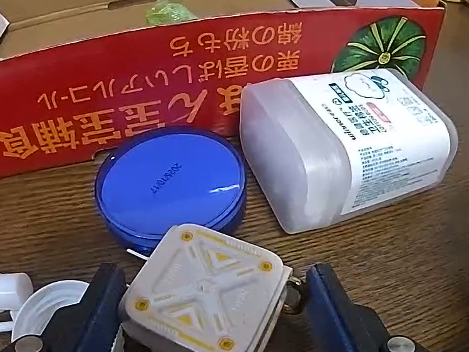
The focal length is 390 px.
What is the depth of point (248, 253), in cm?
11.6
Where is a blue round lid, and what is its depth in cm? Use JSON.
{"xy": [171, 190], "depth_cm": 15.9}
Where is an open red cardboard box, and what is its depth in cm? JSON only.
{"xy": [154, 111], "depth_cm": 17.9}
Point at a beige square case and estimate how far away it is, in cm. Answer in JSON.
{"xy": [208, 305], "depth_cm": 10.4}
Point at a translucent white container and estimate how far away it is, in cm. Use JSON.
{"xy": [349, 149], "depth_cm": 13.2}
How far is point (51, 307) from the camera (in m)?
0.12
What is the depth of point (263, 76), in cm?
17.6
